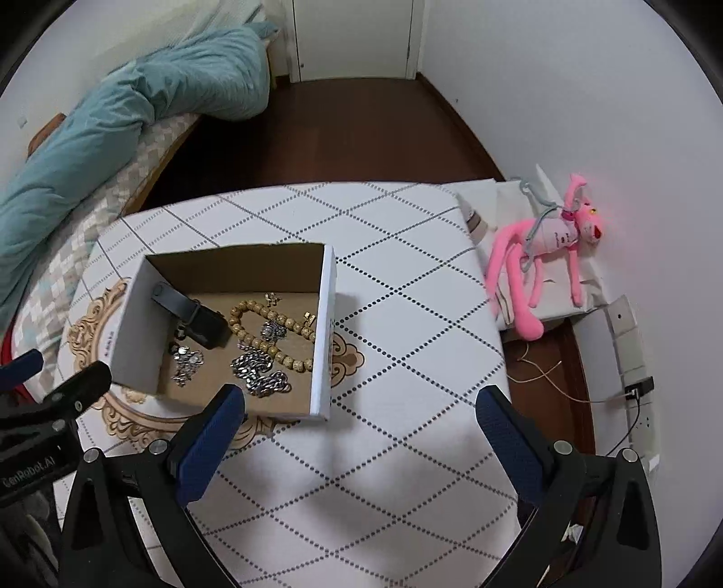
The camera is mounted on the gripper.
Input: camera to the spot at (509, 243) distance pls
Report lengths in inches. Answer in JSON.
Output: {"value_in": 23}
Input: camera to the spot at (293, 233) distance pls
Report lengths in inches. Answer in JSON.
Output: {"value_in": 11}
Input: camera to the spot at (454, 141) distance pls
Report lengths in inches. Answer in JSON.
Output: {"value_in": 45}
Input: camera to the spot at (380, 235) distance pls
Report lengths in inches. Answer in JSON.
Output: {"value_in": 11}
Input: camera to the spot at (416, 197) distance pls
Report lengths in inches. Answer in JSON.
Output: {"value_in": 12}
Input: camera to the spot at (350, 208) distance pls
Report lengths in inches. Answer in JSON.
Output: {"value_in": 12}
